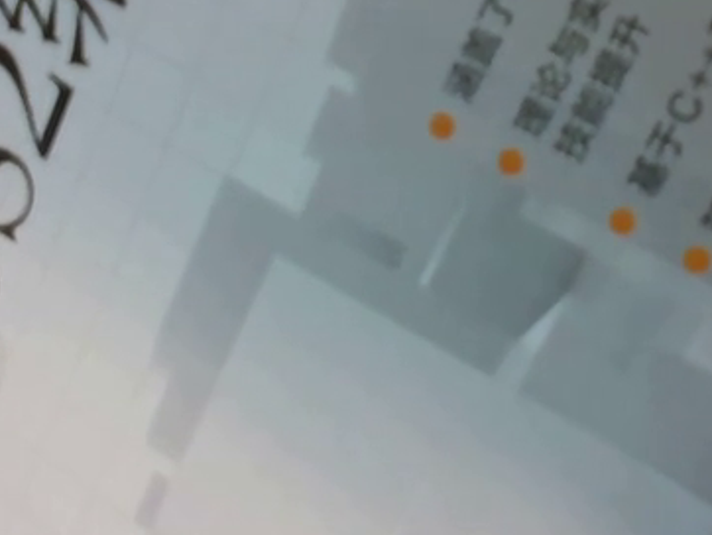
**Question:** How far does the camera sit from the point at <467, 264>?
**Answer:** Maybe 12.8 centimeters.

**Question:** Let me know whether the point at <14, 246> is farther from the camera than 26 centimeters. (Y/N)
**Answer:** N

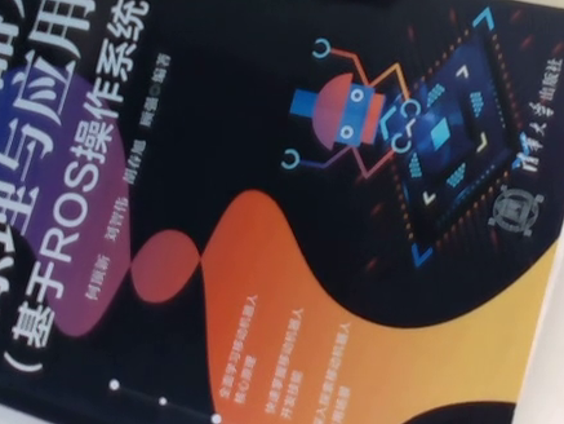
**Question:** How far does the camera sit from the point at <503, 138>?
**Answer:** Maybe 24.2 centimeters.

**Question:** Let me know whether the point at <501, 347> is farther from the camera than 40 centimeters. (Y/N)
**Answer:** N

